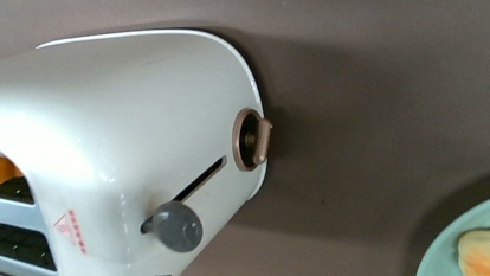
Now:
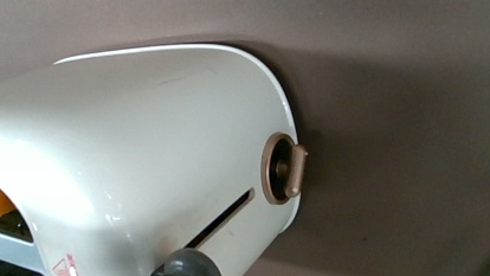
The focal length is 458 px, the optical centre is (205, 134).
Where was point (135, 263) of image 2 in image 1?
[127, 217]
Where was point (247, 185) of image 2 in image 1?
[221, 153]
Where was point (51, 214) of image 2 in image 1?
[53, 177]
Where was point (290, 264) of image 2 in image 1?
[258, 228]
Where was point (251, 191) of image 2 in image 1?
[224, 158]
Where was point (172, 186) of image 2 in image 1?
[157, 151]
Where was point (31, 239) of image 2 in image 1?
[32, 202]
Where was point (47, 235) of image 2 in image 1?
[50, 195]
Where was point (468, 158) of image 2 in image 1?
[407, 128]
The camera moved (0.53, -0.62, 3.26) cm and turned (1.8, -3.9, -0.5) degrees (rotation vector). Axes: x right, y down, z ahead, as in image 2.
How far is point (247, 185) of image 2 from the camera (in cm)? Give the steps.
In image 1: (221, 153)
Lens distortion: small
Corrected for the turn = (221, 153) rotated by (-1.8, 3.9, 0.5) degrees = (252, 168)
Parallax in y = 168 - 185 = -17 px
Pixels from centre = 168 - 134 = 34 px
Depth = (focal length * move down - pixels from centre * move ahead) / parallax = (458 * (-0.62) - 34 * 3.26) / (-17) = (-283.96 - 110.84) / (-17) = -394.8 / (-17) = 23.2 cm
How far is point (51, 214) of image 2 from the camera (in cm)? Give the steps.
In image 1: (53, 177)
Lens distortion: small
Corrected for the turn = (53, 177) rotated by (-1.8, 3.9, 0.5) degrees = (86, 189)
Parallax in x = 86 - 51 = 35 px
Pixels from centre = 86 - 205 = -119 px
Depth = (focal length * move right - pixels from centre * move ahead) / parallax = (458 * 0.53 - (-119) * 3.26) / 35 = (242.74 - (-387.94)) / 35 = 630.68 / 35 = 18.0 cm
